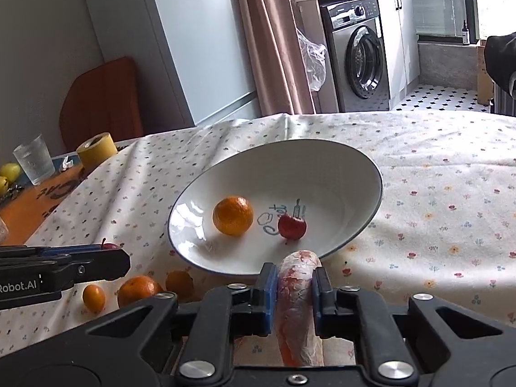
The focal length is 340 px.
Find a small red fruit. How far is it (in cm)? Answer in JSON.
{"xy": [291, 225], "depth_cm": 29.6}
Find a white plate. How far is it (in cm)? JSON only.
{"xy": [333, 173], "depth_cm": 35.6}
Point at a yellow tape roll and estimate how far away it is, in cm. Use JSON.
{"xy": [97, 150], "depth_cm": 56.5}
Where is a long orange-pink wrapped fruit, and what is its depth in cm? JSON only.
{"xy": [297, 314], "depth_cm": 11.4}
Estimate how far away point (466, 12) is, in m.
2.155
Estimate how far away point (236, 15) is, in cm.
113.6
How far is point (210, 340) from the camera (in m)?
0.067
